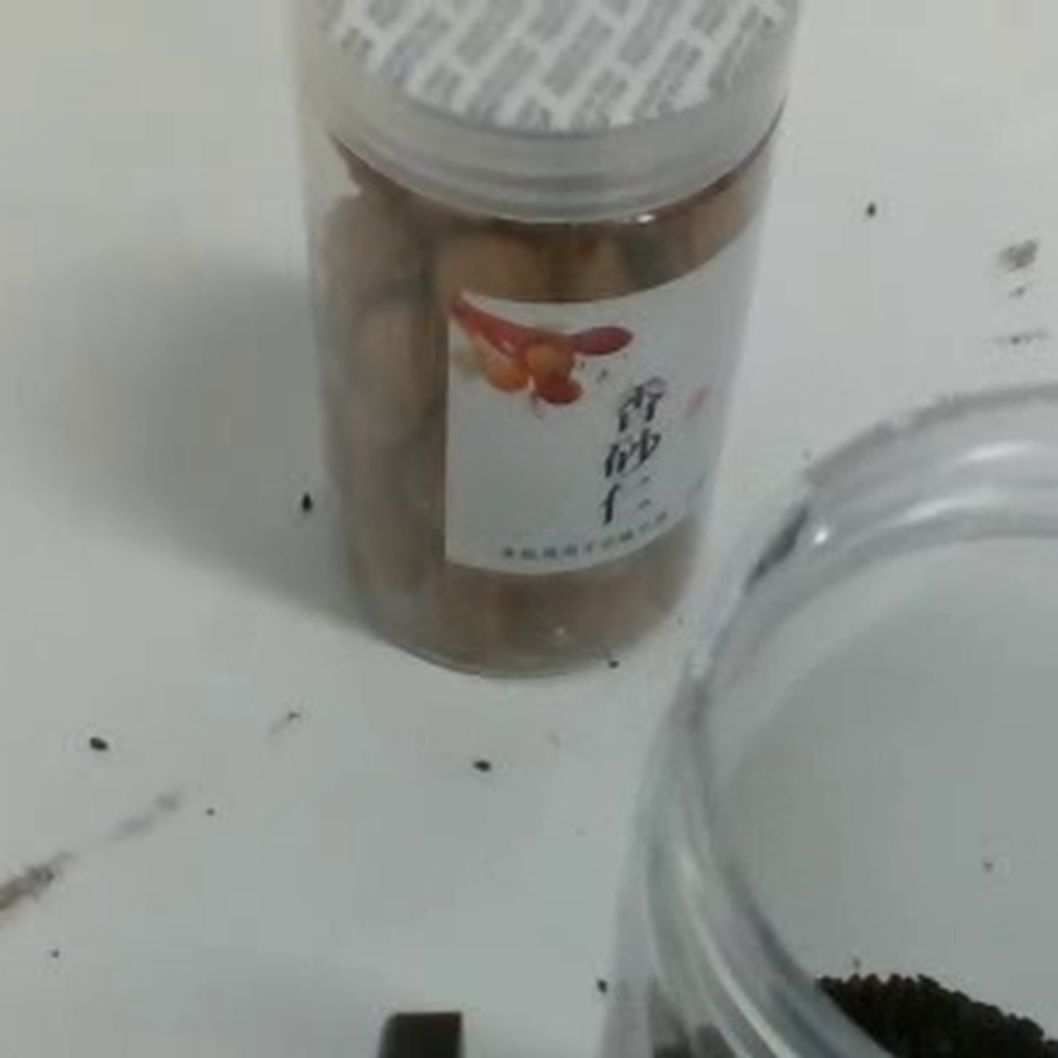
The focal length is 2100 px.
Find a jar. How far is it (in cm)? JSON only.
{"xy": [534, 175], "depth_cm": 25.1}
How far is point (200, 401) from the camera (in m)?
0.371
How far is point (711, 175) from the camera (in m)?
0.260
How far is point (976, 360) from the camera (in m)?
0.387
